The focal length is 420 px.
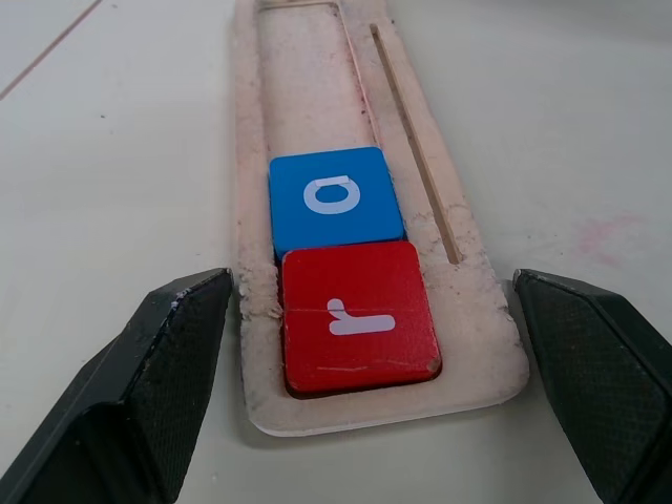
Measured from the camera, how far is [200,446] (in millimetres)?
86

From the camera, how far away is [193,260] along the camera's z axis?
0.360 ft

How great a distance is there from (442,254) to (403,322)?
2.3cm

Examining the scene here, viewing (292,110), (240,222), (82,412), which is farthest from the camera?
(292,110)

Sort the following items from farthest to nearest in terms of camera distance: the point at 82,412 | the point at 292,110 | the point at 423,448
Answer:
the point at 292,110, the point at 423,448, the point at 82,412

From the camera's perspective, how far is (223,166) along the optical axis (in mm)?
126

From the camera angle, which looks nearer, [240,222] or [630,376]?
[630,376]

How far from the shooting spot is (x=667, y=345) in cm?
6.3

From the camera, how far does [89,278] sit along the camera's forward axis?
107 mm

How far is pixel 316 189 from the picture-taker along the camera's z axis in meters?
0.106

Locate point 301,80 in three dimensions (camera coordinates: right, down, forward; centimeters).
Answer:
(-1.1, -5.9, 14.1)

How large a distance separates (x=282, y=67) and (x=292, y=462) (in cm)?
12.3

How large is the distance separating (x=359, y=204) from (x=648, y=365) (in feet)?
0.215

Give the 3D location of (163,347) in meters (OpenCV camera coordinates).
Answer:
(-0.027, 0.015, 0.066)

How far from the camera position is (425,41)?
15.0cm

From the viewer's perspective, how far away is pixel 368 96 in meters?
0.132

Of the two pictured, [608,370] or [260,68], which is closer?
[608,370]

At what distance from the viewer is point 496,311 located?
3.64 inches

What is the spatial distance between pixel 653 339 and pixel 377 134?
0.279 feet

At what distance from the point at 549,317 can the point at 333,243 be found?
4.8cm

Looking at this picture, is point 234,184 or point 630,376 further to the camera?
point 234,184

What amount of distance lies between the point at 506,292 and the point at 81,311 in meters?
0.105

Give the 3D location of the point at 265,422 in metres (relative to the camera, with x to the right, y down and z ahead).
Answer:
(-0.013, 0.033, 0.081)
